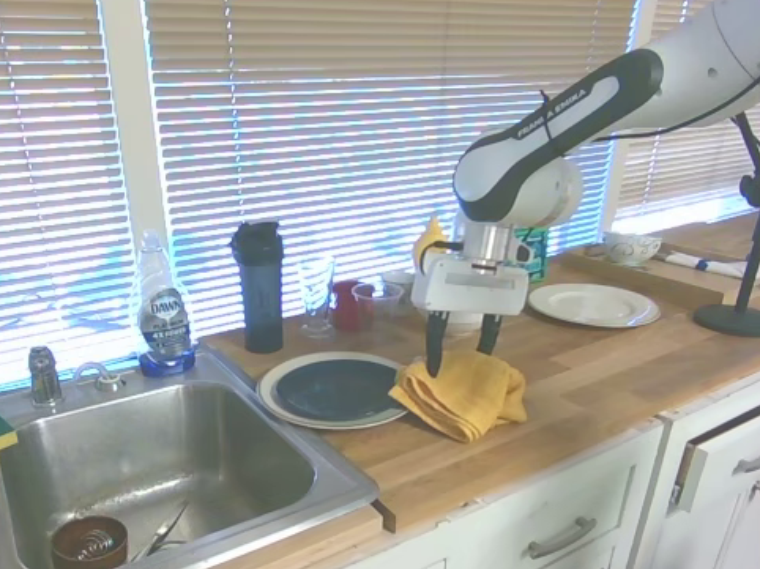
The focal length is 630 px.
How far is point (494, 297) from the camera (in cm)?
92.9
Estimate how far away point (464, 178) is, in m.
0.763
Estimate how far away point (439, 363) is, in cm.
92.0
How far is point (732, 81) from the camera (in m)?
0.593
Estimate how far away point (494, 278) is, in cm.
92.3
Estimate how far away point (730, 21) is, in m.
0.577
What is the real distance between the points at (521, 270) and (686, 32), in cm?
37.1
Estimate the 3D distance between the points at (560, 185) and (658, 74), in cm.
17.5
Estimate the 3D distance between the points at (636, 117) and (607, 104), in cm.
3.2
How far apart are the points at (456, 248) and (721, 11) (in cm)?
38.4
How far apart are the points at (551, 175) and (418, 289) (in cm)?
21.9
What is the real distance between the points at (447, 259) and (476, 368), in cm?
19.6
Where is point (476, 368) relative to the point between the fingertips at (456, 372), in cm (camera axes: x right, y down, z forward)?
3.6, -0.7, 1.7
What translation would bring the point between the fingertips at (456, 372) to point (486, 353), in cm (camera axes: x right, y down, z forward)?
4.7, -2.9, 0.5
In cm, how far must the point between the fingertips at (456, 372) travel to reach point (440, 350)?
6.2
